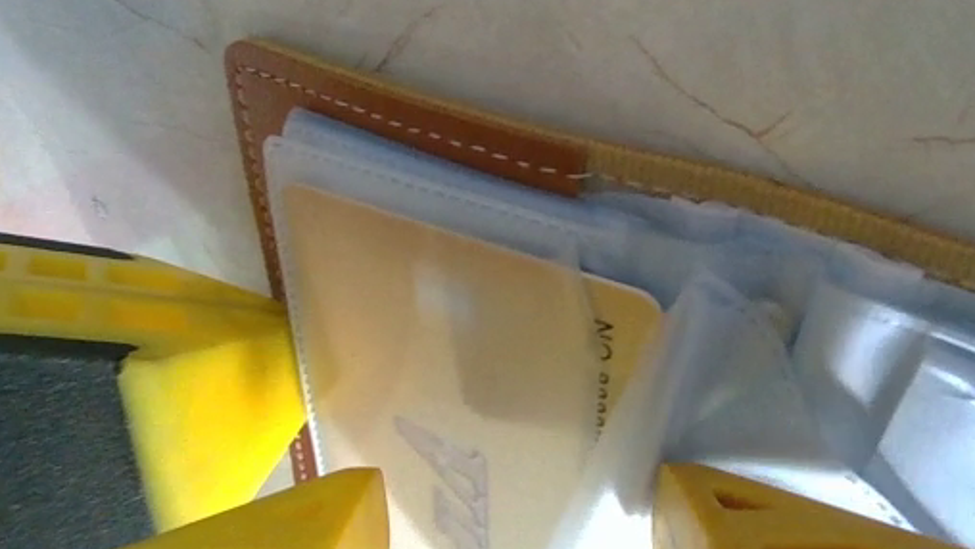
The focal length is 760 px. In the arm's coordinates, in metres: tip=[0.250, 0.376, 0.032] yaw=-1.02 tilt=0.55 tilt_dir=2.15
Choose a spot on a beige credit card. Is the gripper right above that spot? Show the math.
Beige credit card: pixel (448, 375)
Where the gripper would land: (549, 466)
Error right in the image ≈ -0.015 m
Error up in the image ≈ 0.009 m
Image right, in the arm's axes = (cos(yaw), sin(yaw)) = (cos(-1.02), sin(-1.02)) = (0.523, -0.852)
Image up, in the arm's axes = (-sin(yaw), cos(yaw)) = (0.852, 0.523)
Move = error right × image right + error up × image up = -0.015 × (0.523, -0.852) + 0.009 × (0.852, 0.523) = (0.000, 0.017) m
New position = tip + move = (0.250, 0.376) + (0.000, 0.017) = (0.250, 0.393) m
Distance to move = √(0.000² + 0.017²) = 0.017 m
Lined up (within 0.02 m)? 0.017 < 0.02, so yes
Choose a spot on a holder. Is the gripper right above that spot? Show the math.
Holder: pixel (400, 116)
Where the gripper would land: (549, 466)
Error right in the image ≈ -0.022 m
Error up in the image ≈ 0.044 m
Image right, in the arm's axes = (cos(yaw), sin(yaw)) = (cos(-1.02), sin(-1.02)) = (0.523, -0.852)
Image up, in the arm's axes = (-sin(yaw), cos(yaw)) = (0.852, 0.523)
Move = error right × image right + error up × image up = -0.022 × (0.523, -0.852) + 0.044 × (0.852, 0.523) = (0.026, 0.042) m
New position = tip + move = (0.250, 0.376) + (0.026, 0.042) = (0.276, 0.418) m
Distance to move = √(0.026² + 0.042²) = 0.049 m
Lined up (within 0.02 m)? 0.049 ≥ 0.02, so no
